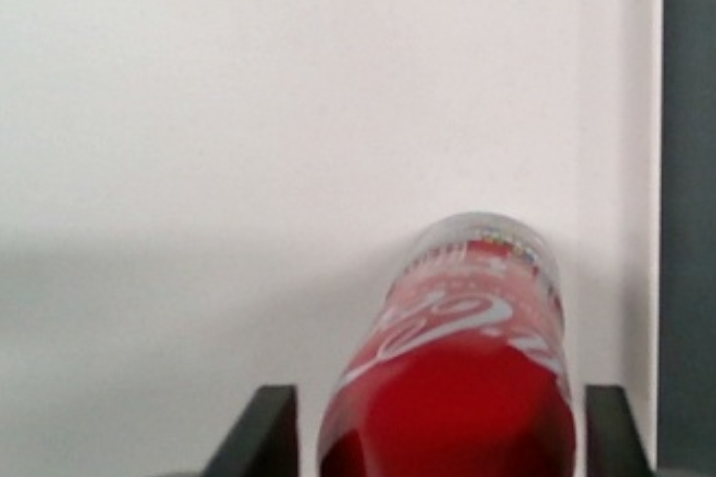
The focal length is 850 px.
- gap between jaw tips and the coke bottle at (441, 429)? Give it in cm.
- It's 0.8 centimetres.
